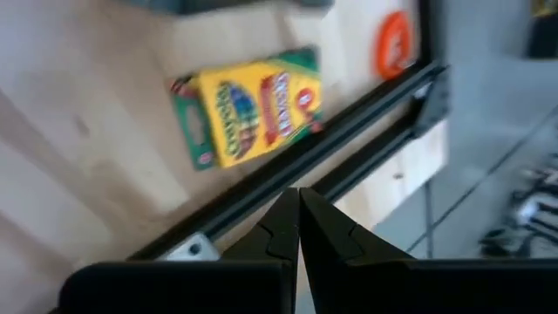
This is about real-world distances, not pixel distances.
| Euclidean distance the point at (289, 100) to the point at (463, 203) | 3.075 meters |
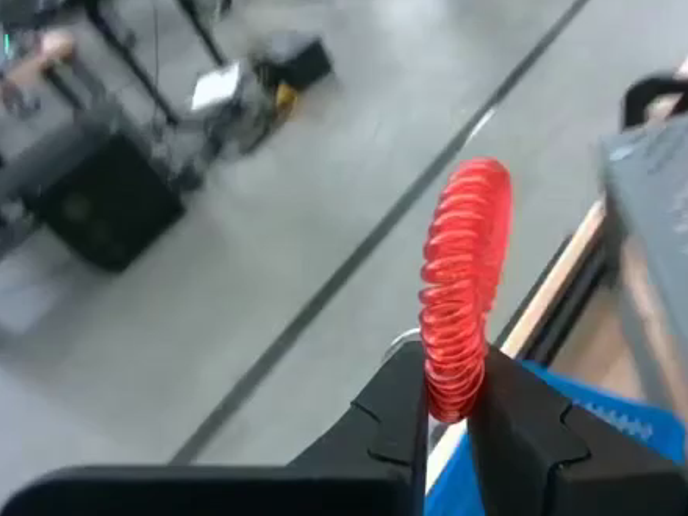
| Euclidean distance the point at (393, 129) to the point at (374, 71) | 0.665 meters |
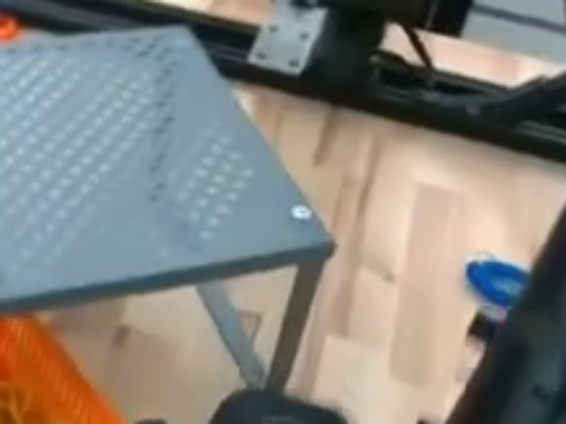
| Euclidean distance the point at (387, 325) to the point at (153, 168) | 0.215 meters |
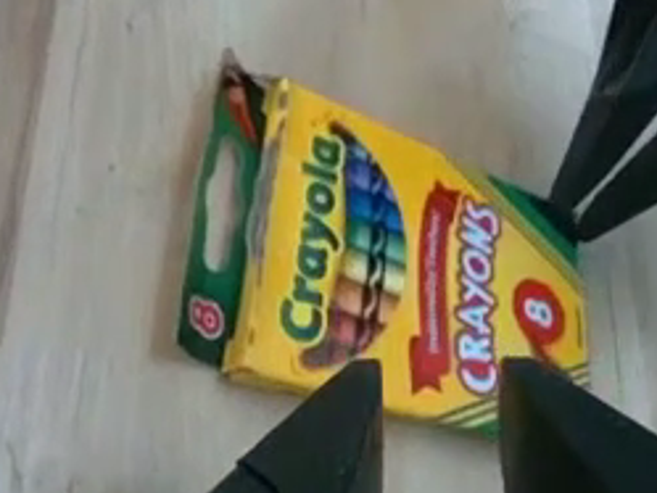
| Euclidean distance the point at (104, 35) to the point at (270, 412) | 0.086 meters |
